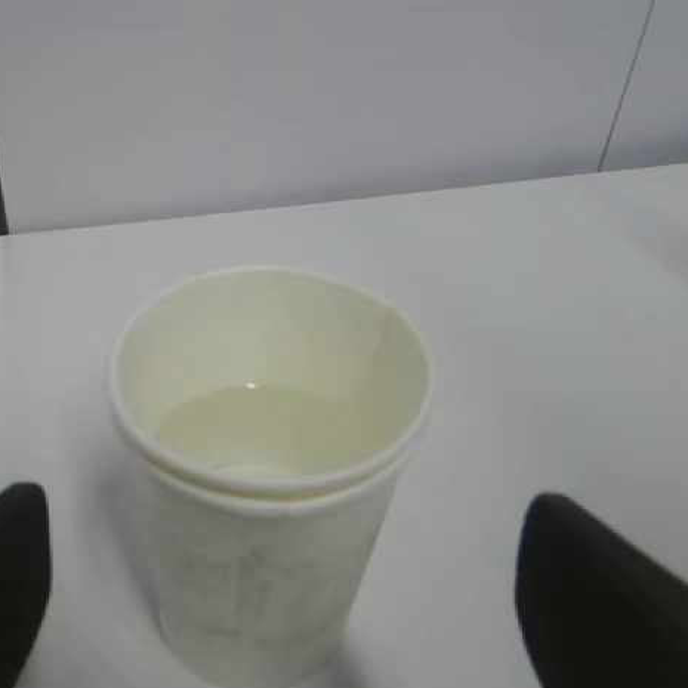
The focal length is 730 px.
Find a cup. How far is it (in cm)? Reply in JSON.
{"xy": [253, 524], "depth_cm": 13.1}
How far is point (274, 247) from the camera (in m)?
0.367
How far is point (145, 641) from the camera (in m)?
0.186
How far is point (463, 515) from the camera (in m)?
0.229
